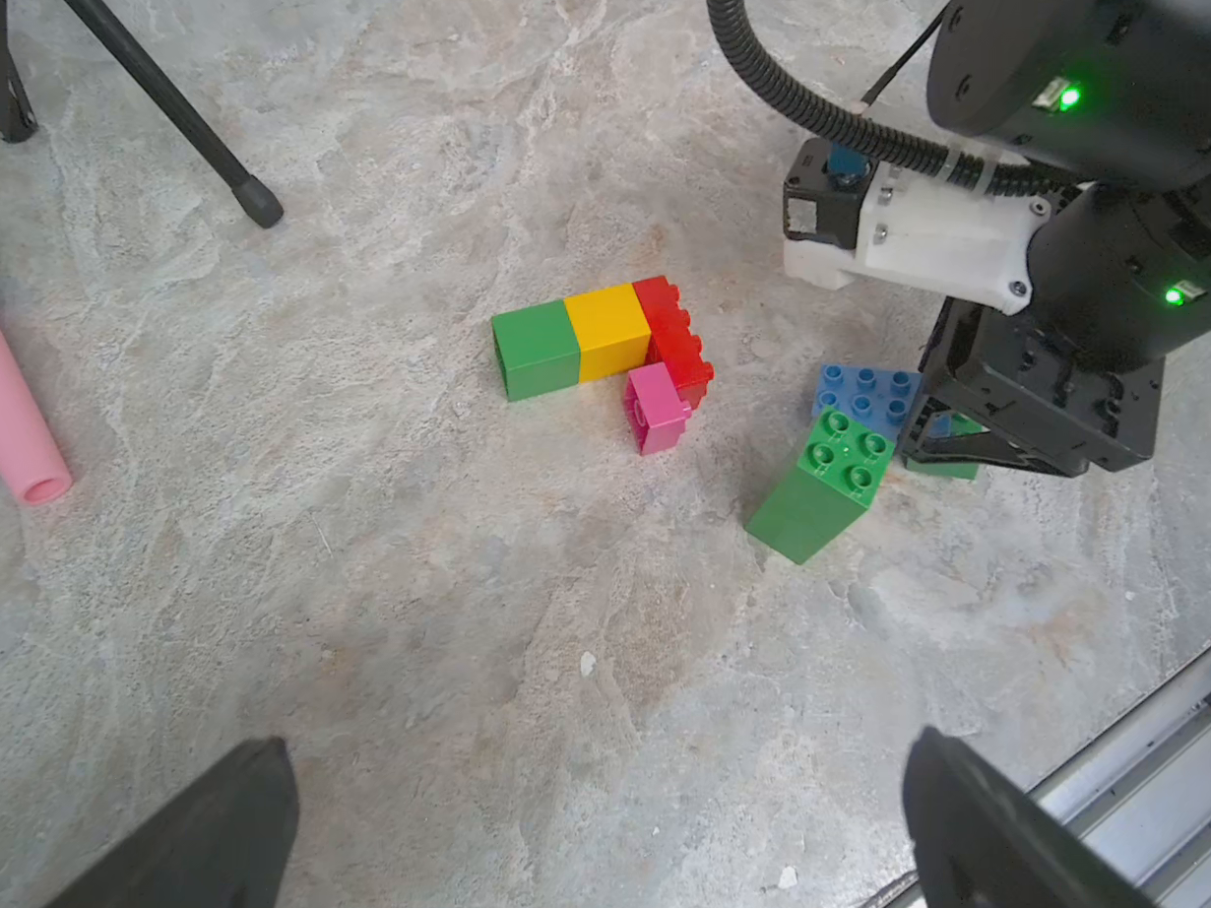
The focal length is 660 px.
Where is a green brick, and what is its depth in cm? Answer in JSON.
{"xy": [540, 355], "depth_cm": 32.2}
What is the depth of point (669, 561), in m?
0.306
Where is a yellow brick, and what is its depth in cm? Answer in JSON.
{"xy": [605, 314], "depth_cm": 33.5}
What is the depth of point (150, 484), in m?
0.309
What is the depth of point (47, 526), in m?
0.298
